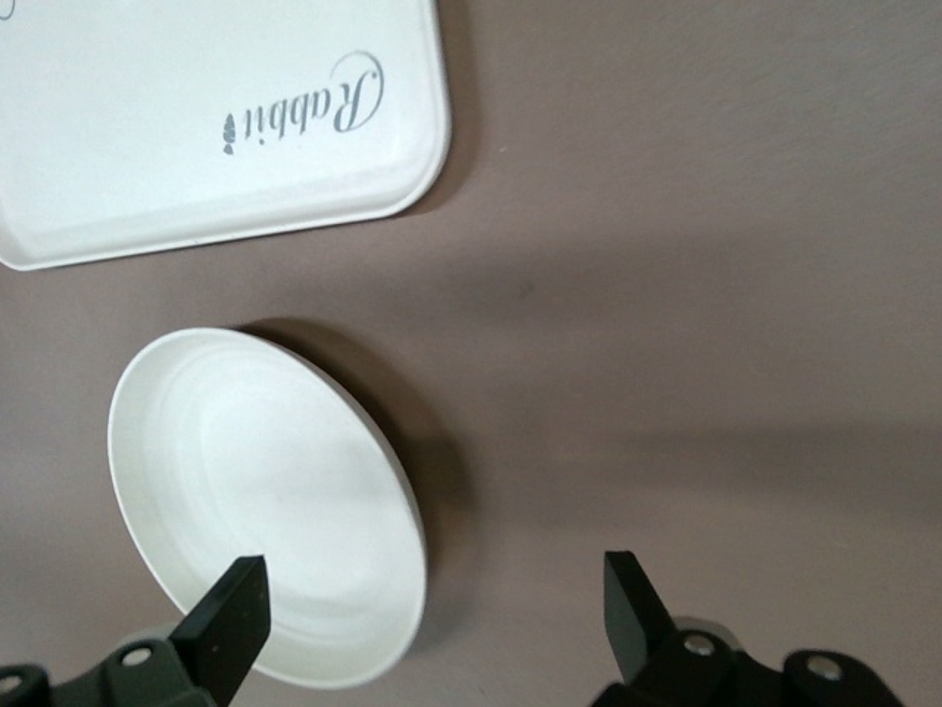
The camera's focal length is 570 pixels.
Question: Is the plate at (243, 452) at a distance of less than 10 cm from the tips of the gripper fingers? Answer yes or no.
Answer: no

